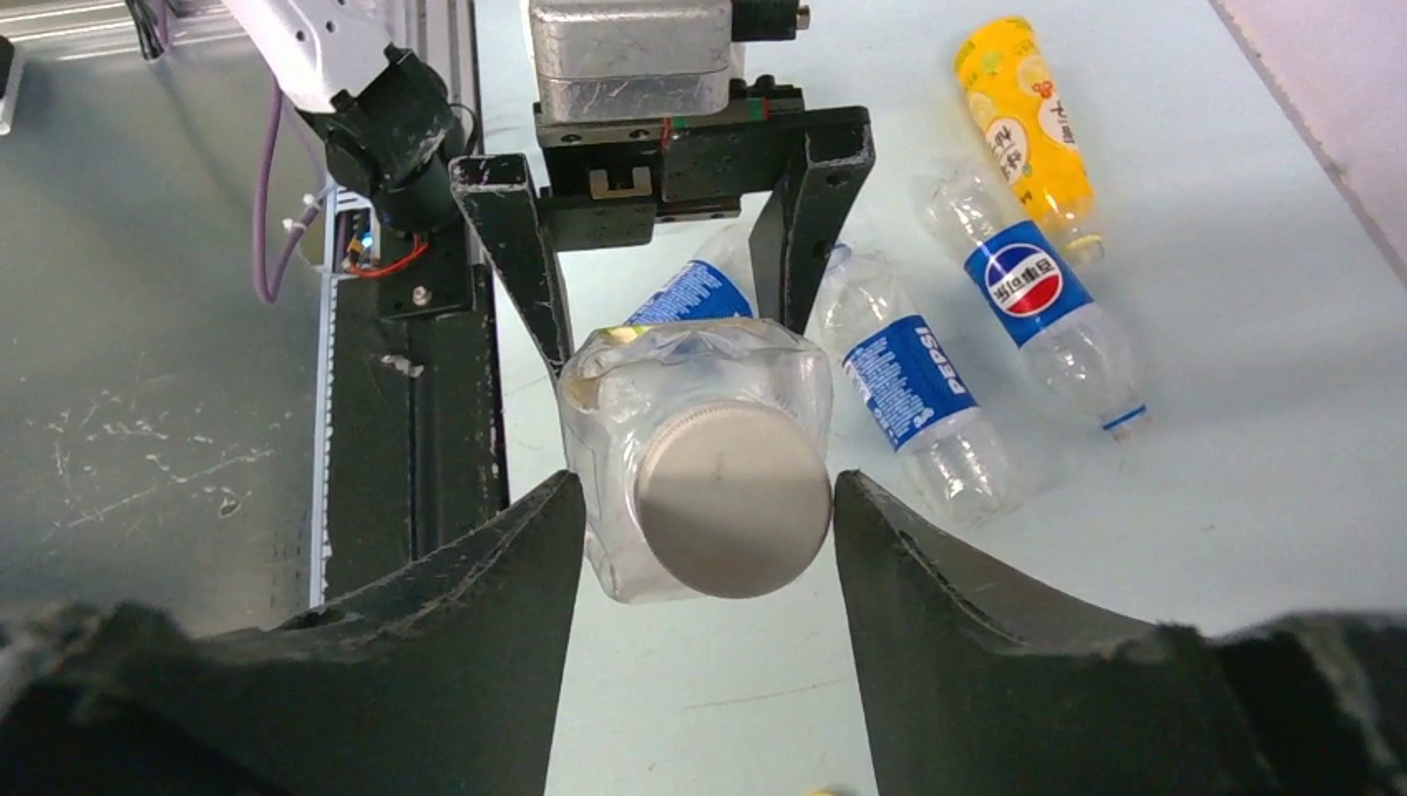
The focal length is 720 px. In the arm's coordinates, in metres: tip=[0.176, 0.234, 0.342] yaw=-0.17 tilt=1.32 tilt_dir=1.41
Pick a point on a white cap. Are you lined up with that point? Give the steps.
White cap: at (735, 480)
Where the gripper would land if lowered straight down: (706, 484)
Offset right in the picture: about 0.006 m
Offset up in the picture: about -0.002 m
Picture right, in the arm's axes = (cos(yaw), sin(yaw)) = (cos(-0.17), sin(-0.17)) = (0.986, -0.169)
Picture up, in the arm's axes = (-sin(yaw), cos(yaw)) = (0.169, 0.986)
Move = offset right * picture right + offset up * picture up = 0.006 * (0.986, -0.169) + (-0.002) * (0.169, 0.986) = (0.006, -0.003) m
New position = tip + move = (0.176, 0.234) + (0.006, -0.003) = (0.182, 0.231) m
Length of the move = sqrt(0.006^2 + (-0.003)^2) = 0.007 m
Lined up (within 0.02 m)? 0.007 < 0.02, so yes
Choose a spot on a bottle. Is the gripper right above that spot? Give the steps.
Bottle: at (876, 335)
Where the gripper would land if lowered straight down: (706, 484)
Offset right in the picture: about 0.110 m
Offset up in the picture: about 0.198 m
Picture right, in the arm's axes = (cos(yaw), sin(yaw)) = (cos(-0.17), sin(-0.17)) = (0.986, -0.169)
Picture up, in the arm's axes = (-sin(yaw), cos(yaw)) = (0.169, 0.986)
Move = offset right * picture right + offset up * picture up = 0.110 * (0.986, -0.169) + 0.198 * (0.169, 0.986) = (0.142, 0.177) m
New position = tip + move = (0.176, 0.234) + (0.142, 0.177) = (0.318, 0.411) m
Length of the move = sqrt(0.142^2 + 0.177^2) = 0.227 m
Lined up (within 0.02 m)? 0.227 >= 0.02, so no
